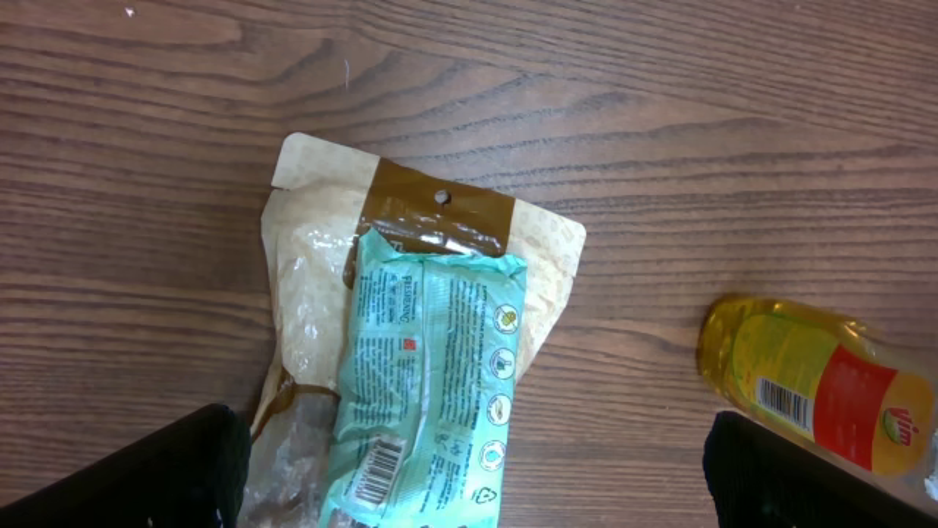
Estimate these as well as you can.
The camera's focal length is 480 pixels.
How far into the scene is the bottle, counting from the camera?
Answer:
21.5 cm
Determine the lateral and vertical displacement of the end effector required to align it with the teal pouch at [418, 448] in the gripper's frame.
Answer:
2.1 cm to the left and 8.4 cm down
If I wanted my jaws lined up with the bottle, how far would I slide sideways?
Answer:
14.8 cm to the right
